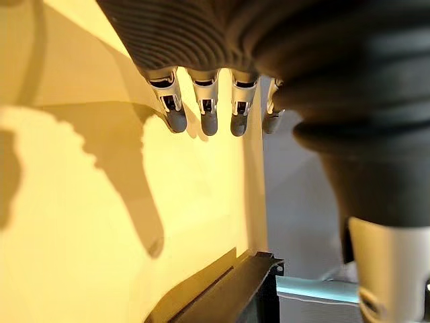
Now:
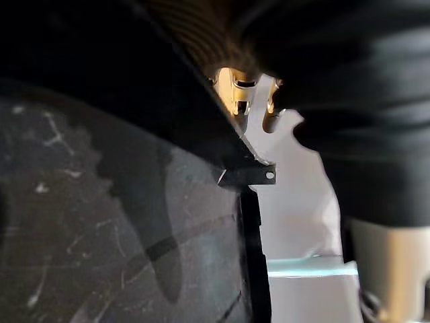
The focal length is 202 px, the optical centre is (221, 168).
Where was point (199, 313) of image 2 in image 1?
out of view
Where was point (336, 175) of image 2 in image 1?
on the gripper
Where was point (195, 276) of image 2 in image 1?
out of view
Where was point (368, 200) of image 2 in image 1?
on the gripper
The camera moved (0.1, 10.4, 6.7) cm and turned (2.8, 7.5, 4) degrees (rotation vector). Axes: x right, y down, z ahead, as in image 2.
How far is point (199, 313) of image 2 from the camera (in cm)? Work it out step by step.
Same point in image 1: out of view, so can't triangulate
Estimated depth: about 12.0 cm
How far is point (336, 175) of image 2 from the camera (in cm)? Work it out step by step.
Same point in image 1: it moves with the camera, so can't triangulate
Estimated depth: about 6.1 cm
